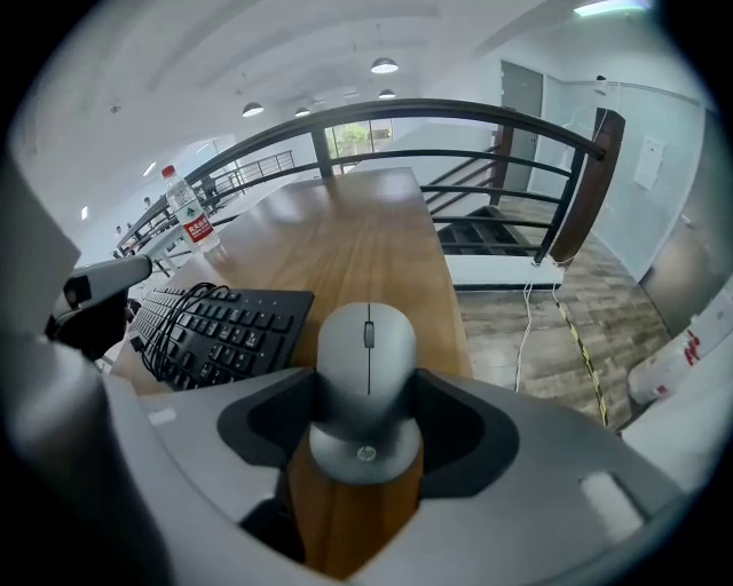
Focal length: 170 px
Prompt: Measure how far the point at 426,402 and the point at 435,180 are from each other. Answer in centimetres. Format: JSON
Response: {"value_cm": 242.0}

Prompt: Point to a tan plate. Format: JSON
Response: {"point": null}

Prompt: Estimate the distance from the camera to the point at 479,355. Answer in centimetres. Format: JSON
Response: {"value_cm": 81.3}

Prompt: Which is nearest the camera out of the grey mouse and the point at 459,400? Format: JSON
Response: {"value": "point at 459,400"}

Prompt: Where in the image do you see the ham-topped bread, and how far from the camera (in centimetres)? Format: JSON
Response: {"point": null, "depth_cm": null}

